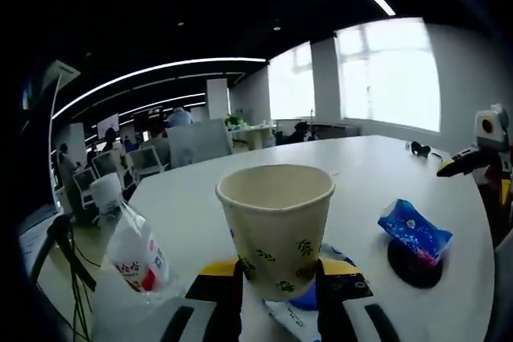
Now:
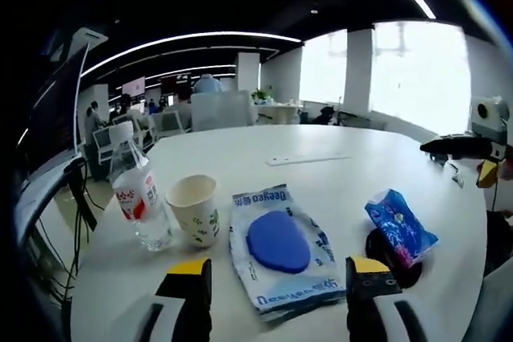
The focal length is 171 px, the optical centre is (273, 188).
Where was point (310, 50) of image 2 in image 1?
[275, 68]
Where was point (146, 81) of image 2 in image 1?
[120, 118]
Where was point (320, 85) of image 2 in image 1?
[290, 102]
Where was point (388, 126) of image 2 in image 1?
[363, 130]
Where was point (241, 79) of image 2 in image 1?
[211, 106]
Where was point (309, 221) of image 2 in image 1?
[330, 249]
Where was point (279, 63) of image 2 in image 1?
[246, 85]
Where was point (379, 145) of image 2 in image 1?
[362, 152]
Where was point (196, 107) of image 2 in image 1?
[173, 142]
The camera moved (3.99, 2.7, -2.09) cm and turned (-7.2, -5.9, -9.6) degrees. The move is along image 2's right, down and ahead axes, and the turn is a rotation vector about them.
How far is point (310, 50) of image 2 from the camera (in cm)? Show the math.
Match in image 1: (275, 68)
Lens distortion: too large to triangulate
Estimated depth ≈ 317.5 cm
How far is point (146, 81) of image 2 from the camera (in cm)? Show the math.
Match in image 1: (120, 118)
Lens distortion: too large to triangulate
Estimated depth ≈ 361.9 cm
